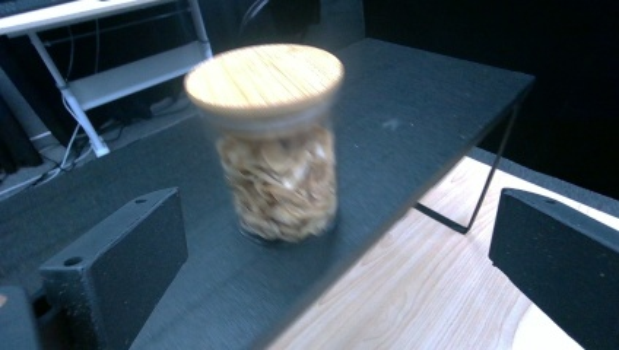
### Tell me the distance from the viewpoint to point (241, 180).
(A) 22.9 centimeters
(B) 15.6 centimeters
B

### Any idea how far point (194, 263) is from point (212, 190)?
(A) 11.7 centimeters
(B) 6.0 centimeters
B

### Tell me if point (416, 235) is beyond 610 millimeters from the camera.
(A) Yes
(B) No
B

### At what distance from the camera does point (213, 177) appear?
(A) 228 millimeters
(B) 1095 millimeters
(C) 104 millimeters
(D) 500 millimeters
A

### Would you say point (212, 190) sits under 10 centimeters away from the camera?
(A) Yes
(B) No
B

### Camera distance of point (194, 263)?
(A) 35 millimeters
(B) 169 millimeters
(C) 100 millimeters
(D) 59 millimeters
B

